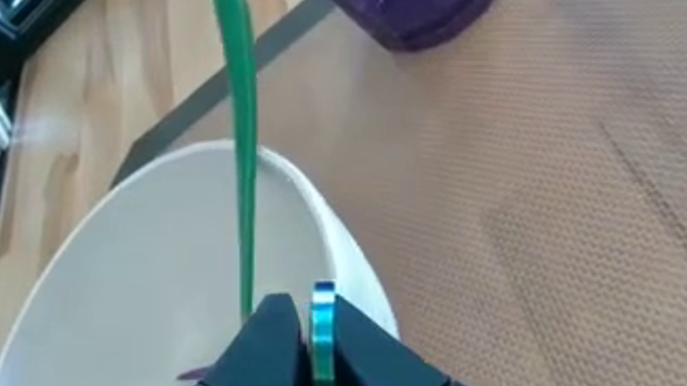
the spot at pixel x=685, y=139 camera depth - 20 cm
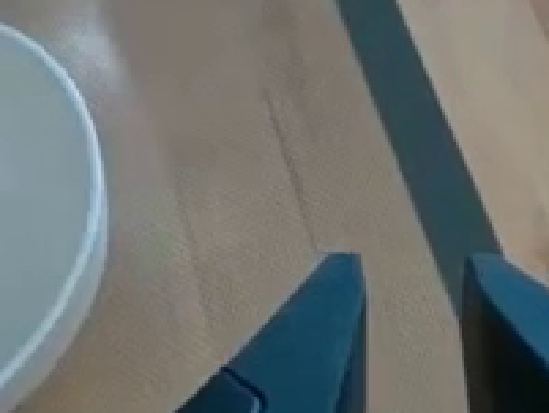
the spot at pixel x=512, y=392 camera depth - 9 cm
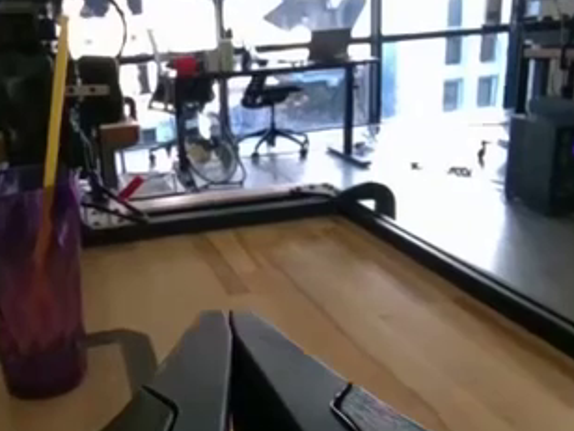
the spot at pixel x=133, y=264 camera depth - 67 cm
